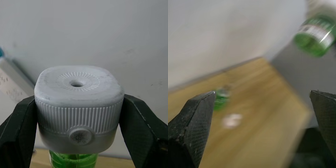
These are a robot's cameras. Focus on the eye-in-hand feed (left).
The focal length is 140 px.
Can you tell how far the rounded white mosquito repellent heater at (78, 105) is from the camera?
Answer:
6.9 cm
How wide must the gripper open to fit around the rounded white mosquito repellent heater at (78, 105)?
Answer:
4.8 cm
